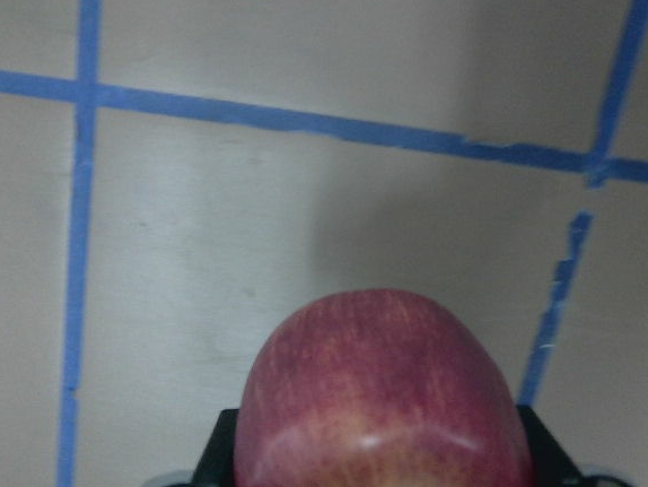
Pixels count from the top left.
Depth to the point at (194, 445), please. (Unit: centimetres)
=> 28.8 cm
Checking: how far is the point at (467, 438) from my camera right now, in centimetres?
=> 11.7 cm
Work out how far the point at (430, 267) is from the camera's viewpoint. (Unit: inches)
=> 10.1 in
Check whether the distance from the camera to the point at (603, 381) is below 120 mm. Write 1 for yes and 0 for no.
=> 0
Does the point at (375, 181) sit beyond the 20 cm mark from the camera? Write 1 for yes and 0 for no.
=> 1
